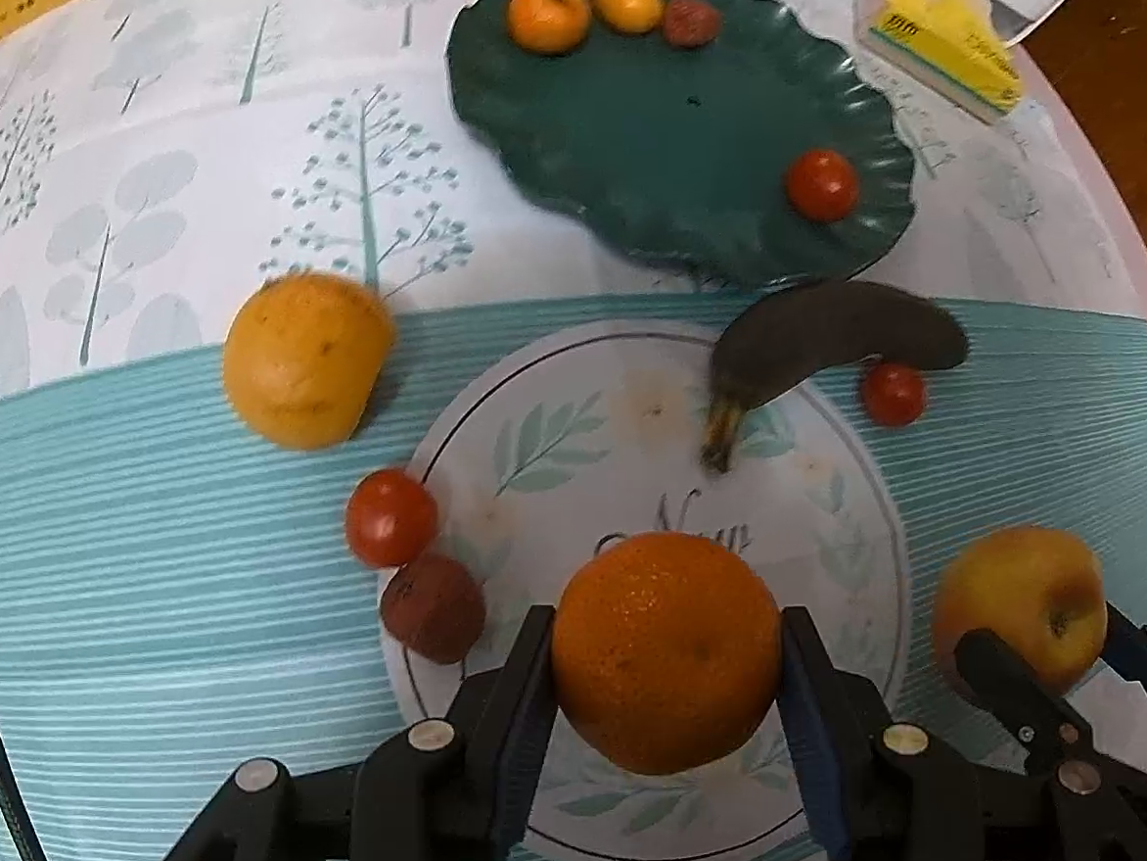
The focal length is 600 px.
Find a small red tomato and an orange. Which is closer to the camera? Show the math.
Small red tomato: at (393, 517), depth: about 15.9 cm
Orange: at (665, 628), depth: about 9.7 cm
Depths: 9.7 < 15.9
Closer: orange
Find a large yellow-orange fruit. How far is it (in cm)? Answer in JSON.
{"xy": [1030, 584], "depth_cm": 16.2}
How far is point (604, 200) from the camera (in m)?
0.22
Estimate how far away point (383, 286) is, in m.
0.20
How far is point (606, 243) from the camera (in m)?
0.23
